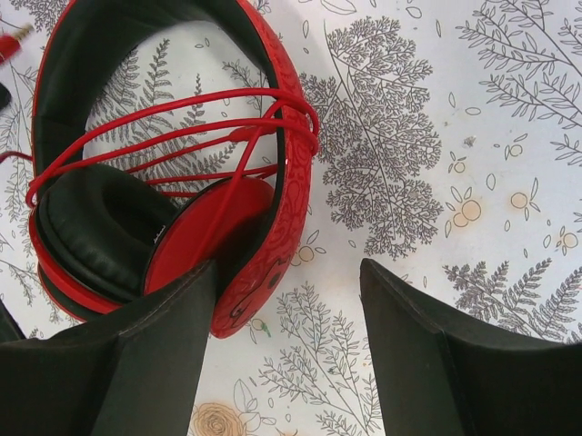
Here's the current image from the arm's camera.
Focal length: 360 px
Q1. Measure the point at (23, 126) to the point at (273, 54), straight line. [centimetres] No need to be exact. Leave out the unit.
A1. 20

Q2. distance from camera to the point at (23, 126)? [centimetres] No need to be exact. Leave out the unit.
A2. 24

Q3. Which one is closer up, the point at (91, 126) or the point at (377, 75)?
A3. point at (377, 75)

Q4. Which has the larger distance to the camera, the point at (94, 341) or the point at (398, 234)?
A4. point at (398, 234)

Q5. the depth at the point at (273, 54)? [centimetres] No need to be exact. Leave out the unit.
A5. 15

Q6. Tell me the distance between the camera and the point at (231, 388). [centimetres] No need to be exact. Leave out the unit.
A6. 25

